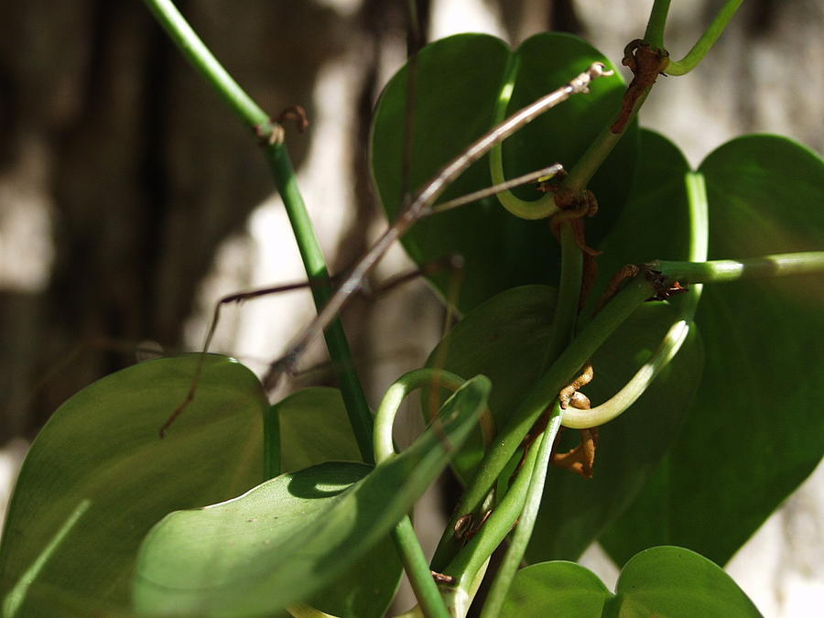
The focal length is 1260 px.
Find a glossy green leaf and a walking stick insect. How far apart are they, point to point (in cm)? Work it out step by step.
Glossy green leaf: pixel (462, 121), depth ≈ 24.4 cm
Walking stick insect: pixel (413, 216), depth ≈ 18.7 cm
Offset across the image ≈ 2.5 cm
Depth offset = 24.4 − 18.7 = 5.7 cm
Straight-line distance = √(offset across the image² + depth offset²) = √(2.5² + 5.7²) = 6.2 cm
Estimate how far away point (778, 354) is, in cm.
23.8
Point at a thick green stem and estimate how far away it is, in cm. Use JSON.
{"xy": [542, 403], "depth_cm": 20.1}
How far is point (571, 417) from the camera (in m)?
0.21
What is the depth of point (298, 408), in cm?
22.4
